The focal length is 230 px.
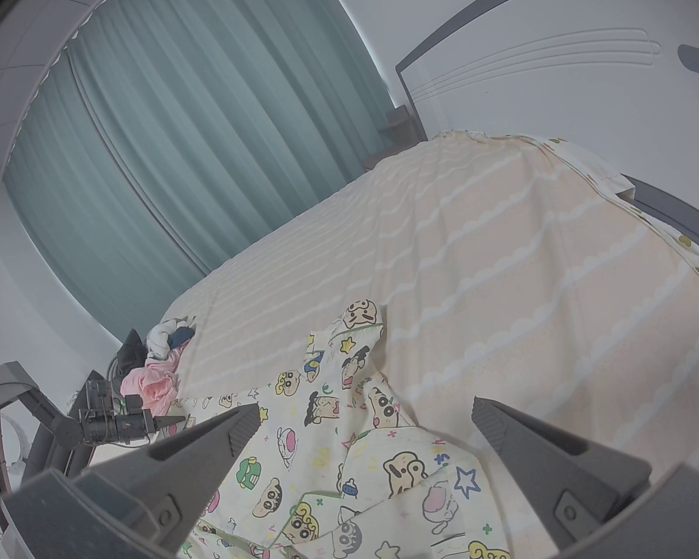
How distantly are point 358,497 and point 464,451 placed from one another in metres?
0.111

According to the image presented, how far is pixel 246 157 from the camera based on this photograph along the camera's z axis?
128.0 centimetres

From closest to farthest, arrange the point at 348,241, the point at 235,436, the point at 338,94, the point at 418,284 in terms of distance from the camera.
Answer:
1. the point at 235,436
2. the point at 418,284
3. the point at 348,241
4. the point at 338,94

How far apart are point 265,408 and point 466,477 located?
29.1 cm

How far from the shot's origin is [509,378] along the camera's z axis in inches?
6.65

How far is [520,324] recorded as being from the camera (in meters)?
0.192

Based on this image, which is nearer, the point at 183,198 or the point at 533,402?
the point at 533,402

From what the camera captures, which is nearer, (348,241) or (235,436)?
(235,436)

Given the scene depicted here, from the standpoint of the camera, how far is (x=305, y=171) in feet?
4.577

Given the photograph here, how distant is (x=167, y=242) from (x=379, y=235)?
1.741m

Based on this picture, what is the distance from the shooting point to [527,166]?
0.283 meters

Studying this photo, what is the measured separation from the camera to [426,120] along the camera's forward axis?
0.956m

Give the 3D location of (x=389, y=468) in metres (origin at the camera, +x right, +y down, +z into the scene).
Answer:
(0.036, 0.178, 0.171)

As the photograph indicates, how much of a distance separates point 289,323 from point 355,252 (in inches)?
8.39

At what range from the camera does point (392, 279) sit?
1.196 feet

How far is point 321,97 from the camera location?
1.191 m

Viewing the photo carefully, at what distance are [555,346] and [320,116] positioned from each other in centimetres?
159.0

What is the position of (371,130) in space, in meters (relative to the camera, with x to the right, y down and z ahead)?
(0.141, -1.005, 1.372)

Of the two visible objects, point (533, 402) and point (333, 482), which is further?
point (333, 482)

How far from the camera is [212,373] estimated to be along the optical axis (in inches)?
18.01

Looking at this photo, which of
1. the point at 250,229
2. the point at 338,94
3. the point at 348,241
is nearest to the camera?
the point at 348,241

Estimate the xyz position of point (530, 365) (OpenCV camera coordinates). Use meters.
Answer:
(0.167, 0.078, 0.163)

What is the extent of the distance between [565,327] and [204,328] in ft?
2.958
